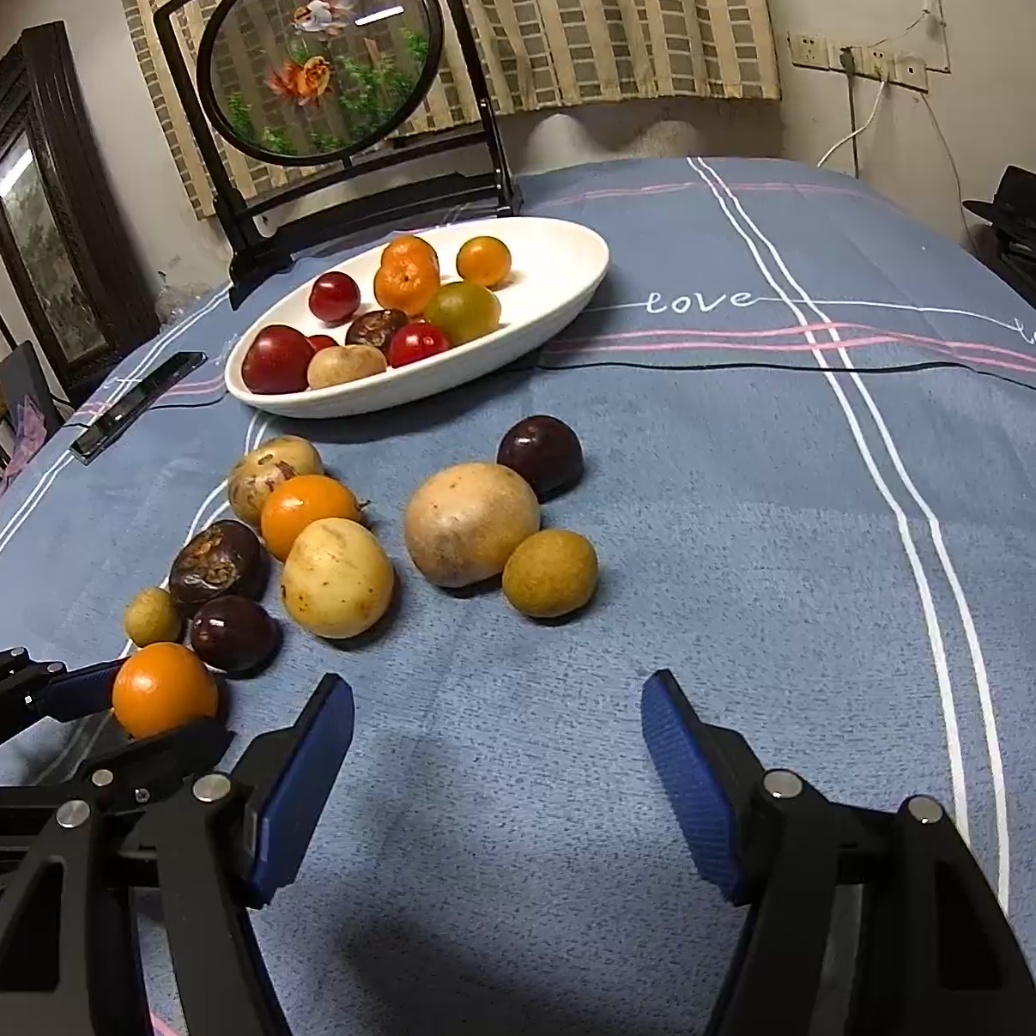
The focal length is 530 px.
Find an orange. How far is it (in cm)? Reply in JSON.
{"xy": [161, 688], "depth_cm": 14.0}
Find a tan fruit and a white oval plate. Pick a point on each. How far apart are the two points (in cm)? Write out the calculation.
Tan fruit: pixel (471, 514), depth ≈ 15.8 cm
White oval plate: pixel (557, 258), depth ≈ 32.1 cm
Difference across the image ≈ 19.2 cm
Depth difference = 32.1 - 15.8 = 16.3 cm
Distance = sqrt(difference across the image^2 + depth difference^2) = sqrt(19.2^2 + 16.3^2) = 25.2 cm
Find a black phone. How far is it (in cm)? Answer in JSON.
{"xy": [123, 413], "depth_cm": 38.7}
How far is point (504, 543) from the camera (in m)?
0.161
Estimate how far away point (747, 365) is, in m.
0.215
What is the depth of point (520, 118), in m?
0.867
